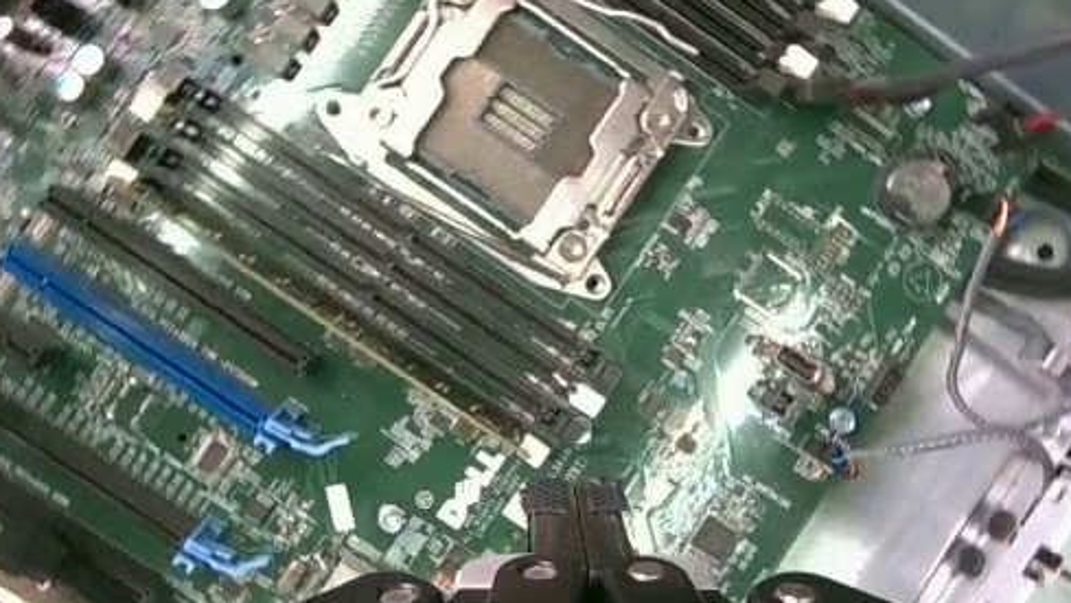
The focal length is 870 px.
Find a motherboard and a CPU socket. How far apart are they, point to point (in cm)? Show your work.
Motherboard: pixel (382, 183), depth ≈ 25.9 cm
CPU socket: pixel (517, 117), depth ≈ 26.0 cm
Gap in the image plane ≈ 4.5 cm
Depth gap = 26.0 - 25.9 = 0.1 cm
Total distance = √(gap in the image plane² + depth gap²) = √(4.5² + 0.1²) = 4.5 cm
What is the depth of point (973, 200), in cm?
26.9
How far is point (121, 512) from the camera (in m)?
0.256
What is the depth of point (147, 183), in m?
0.250
